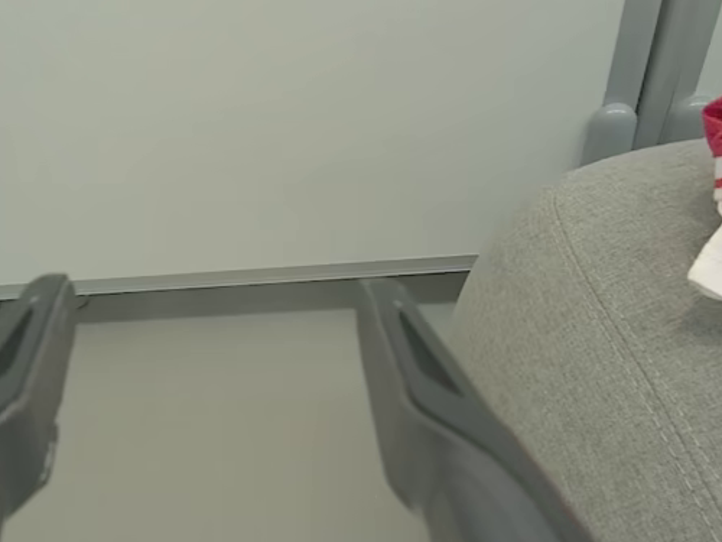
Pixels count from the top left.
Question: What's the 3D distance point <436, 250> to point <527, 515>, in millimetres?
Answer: 683 mm

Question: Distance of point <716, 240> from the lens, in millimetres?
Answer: 293 mm

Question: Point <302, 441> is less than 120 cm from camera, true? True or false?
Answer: true

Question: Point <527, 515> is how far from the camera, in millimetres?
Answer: 76 mm

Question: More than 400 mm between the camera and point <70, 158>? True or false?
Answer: true

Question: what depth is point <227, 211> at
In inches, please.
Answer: 27.3 in

